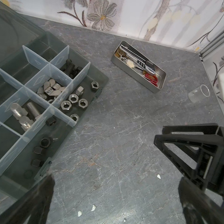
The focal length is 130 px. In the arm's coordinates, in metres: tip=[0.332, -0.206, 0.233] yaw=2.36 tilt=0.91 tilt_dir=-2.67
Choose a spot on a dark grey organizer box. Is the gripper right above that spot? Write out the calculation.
Dark grey organizer box: at (101, 82)
Spot straight below the gripper: (77, 171)
Error right in the image ≈ 0.041 m
Error up in the image ≈ 0.220 m
Image right, in the arm's axes = (cos(yaw), sin(yaw)) = (cos(2.36), sin(2.36)) = (-0.710, 0.704)
Image up, in the arm's axes = (-sin(yaw), cos(yaw)) = (-0.704, -0.710)
Move = error right · image right + error up · image up = 0.041 · (-0.710, 0.704) + 0.220 · (-0.704, -0.710) = (-0.184, -0.127) m
Goal = tip + move = (0.332, -0.206) + (-0.184, -0.127) = (0.148, -0.333) m
Distance to move = √((-0.184)² + (-0.127)²) = 0.224 m
Lined up (within 0.02 m)? 0.224 ≥ 0.02, so no
